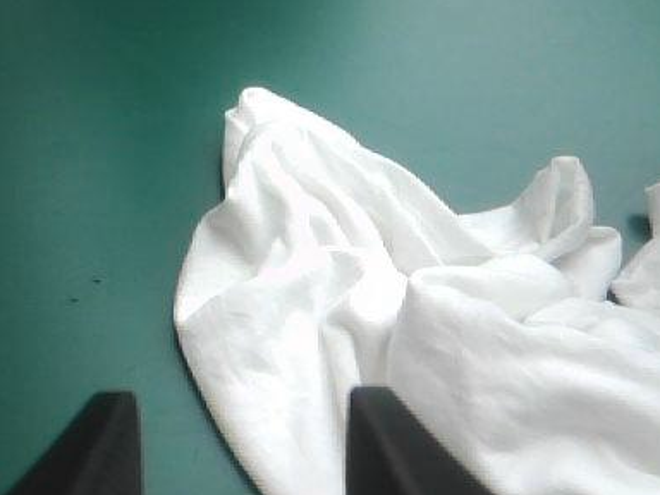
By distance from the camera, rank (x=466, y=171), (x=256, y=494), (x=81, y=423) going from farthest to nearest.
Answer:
1. (x=466, y=171)
2. (x=256, y=494)
3. (x=81, y=423)

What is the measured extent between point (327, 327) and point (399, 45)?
0.694 ft

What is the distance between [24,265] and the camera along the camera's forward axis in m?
0.353

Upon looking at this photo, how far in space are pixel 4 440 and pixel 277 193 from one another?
15.5 cm

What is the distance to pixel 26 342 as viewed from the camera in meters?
0.328

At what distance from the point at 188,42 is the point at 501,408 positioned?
27.3 centimetres

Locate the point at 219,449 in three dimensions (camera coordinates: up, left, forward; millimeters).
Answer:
(-74, 41, 311)

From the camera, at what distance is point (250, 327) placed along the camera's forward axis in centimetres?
34.4

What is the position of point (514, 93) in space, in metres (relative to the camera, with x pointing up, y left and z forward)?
(0.085, -0.100, 0.480)

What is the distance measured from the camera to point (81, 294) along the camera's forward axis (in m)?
0.347

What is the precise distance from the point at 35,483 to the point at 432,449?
0.145 feet

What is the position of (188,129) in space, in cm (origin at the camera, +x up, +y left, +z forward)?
(6.0, 7.2, 42.6)

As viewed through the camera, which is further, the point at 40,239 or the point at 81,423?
the point at 40,239

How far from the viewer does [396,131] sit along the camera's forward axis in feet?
1.461

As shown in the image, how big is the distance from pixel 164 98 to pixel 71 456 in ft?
1.194

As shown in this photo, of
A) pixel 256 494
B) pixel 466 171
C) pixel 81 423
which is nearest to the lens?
pixel 81 423

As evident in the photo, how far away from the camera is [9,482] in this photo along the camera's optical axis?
0.951 feet

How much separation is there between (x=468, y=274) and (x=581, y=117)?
15.4 centimetres

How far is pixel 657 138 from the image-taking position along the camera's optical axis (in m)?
0.468

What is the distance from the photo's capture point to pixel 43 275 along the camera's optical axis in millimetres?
351

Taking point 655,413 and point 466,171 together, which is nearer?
point 655,413

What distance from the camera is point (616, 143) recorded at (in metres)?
0.461
